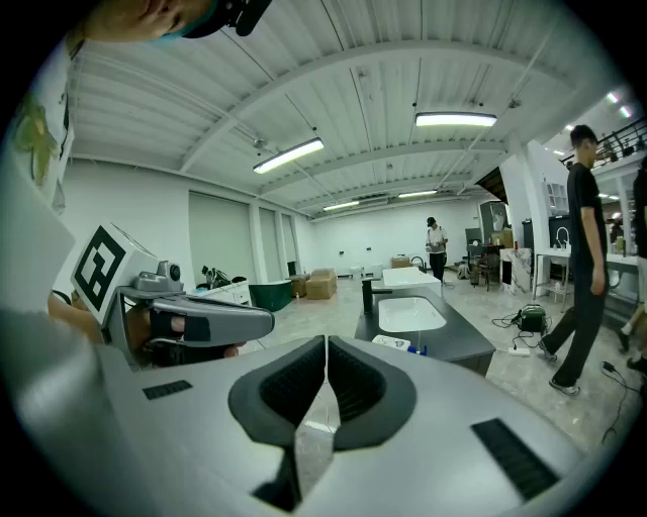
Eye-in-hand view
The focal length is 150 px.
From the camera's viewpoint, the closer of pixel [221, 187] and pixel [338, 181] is pixel [221, 187].
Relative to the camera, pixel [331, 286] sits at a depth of 3.98 m.
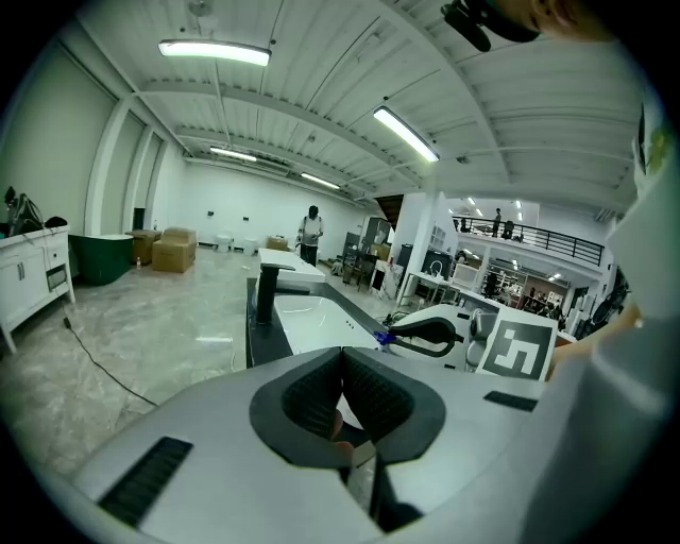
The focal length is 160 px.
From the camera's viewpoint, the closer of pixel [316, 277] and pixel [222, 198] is pixel [316, 277].
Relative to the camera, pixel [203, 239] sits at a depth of 4.00 m.
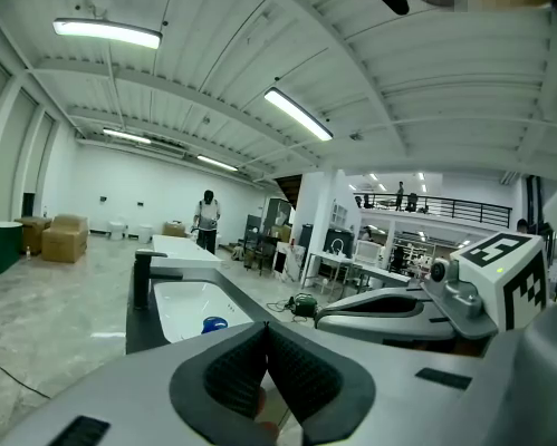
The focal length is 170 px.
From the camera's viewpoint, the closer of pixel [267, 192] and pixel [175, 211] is pixel [175, 211].
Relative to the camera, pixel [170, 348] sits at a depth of 0.06 m.
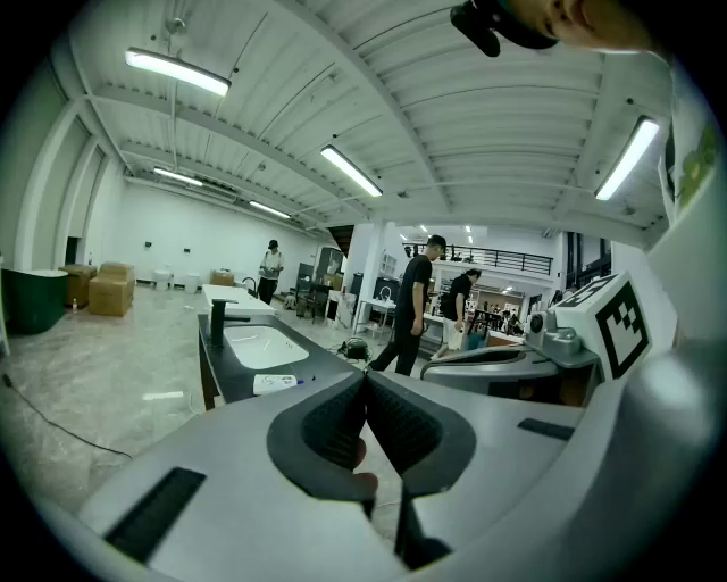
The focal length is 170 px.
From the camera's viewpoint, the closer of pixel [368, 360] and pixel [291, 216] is pixel [368, 360].
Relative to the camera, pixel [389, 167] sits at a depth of 2.43 m.
